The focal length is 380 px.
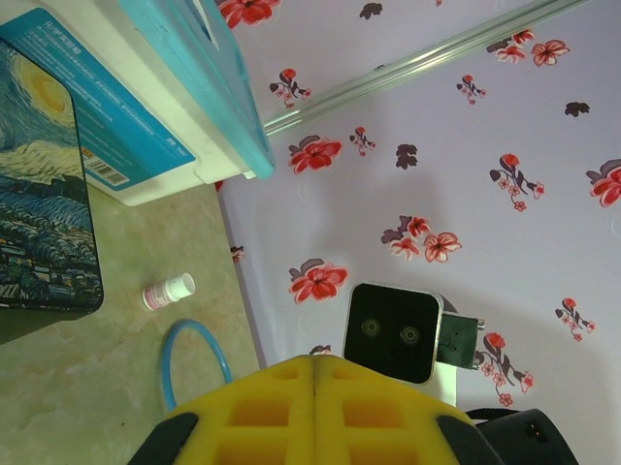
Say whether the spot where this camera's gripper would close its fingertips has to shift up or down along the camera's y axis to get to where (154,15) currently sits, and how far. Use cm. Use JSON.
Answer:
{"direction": "up", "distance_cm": 17.1}

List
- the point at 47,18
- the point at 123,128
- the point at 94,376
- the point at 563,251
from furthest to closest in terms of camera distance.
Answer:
the point at 563,251 → the point at 123,128 → the point at 94,376 → the point at 47,18

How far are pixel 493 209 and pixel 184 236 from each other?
1.816 feet

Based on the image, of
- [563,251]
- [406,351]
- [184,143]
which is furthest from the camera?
[563,251]

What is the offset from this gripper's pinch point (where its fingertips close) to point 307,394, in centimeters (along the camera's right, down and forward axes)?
(-0.2, 0.0, -2.5)

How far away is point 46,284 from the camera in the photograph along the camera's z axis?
0.201 meters

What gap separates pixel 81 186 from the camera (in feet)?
0.845

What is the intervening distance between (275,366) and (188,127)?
0.315 m

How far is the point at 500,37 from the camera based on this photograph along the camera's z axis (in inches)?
31.18

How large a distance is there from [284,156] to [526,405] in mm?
652

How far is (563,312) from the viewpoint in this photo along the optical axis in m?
0.641

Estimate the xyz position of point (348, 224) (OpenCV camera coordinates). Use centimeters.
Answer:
(7.7, -1.6, 77.3)

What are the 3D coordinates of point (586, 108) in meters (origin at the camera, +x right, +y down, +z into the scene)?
(0.526, -0.237, 0.718)

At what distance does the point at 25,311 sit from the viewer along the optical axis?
0.188 m

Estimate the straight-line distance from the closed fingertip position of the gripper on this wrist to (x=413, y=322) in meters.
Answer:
0.091

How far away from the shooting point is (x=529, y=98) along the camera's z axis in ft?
2.464

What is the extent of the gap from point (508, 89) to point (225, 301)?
2.265 ft

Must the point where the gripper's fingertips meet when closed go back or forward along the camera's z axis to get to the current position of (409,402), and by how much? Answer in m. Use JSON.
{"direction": "back", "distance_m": 0.028}

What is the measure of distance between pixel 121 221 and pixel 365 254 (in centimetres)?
45.4

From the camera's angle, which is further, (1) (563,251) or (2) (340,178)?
(2) (340,178)

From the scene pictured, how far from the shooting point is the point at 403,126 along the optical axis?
80.1 cm

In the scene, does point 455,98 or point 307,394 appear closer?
point 307,394

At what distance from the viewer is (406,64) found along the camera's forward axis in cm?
80.8

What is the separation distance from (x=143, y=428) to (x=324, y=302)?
0.436 meters

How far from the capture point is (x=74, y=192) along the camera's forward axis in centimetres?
24.9

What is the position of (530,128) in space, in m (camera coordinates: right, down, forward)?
(0.428, -0.202, 0.736)

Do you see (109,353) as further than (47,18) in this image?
Yes
